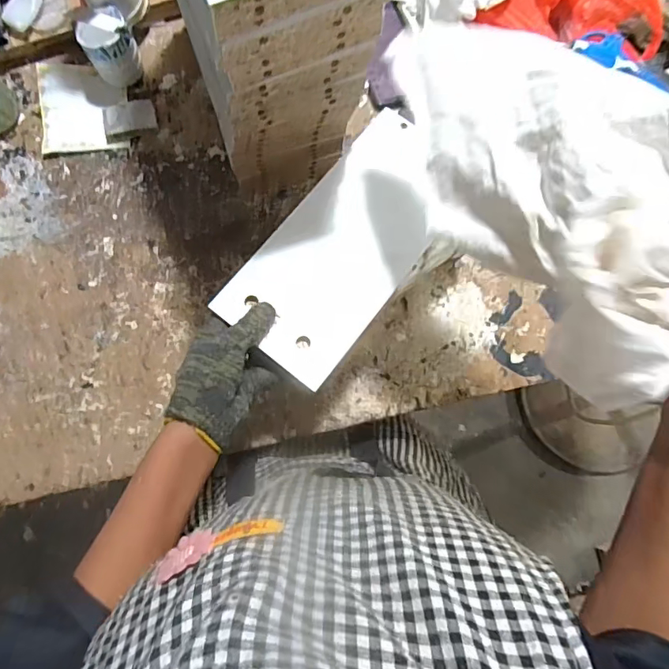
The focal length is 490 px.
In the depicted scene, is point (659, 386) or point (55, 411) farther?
point (55, 411)

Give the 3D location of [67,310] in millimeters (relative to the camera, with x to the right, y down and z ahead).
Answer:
(-329, -31, 575)

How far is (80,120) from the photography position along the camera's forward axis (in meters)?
0.602

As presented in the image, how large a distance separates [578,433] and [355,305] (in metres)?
1.016

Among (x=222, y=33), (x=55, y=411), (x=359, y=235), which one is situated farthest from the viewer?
(x=55, y=411)

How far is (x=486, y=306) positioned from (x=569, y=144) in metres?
0.300

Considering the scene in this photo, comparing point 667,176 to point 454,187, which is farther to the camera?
point 454,187

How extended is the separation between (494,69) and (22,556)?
1.414m

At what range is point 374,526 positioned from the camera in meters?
0.293

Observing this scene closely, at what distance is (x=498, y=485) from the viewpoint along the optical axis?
1325 millimetres

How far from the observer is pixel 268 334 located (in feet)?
1.506

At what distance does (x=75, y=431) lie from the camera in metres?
0.552

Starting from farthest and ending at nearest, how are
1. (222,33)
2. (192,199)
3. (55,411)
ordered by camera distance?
(192,199), (55,411), (222,33)

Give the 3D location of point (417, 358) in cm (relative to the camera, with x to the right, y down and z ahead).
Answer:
(9.5, 2.5, 59.4)

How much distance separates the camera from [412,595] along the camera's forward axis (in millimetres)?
245

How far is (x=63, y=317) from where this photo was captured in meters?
0.573

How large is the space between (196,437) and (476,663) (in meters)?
0.260

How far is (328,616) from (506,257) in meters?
0.270

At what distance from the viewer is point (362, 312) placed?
19.04 inches

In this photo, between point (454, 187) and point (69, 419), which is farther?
point (69, 419)

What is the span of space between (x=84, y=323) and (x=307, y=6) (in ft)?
1.450

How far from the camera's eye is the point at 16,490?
1.743 ft

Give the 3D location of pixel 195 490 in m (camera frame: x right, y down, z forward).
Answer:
(-0.117, 0.129, 0.410)
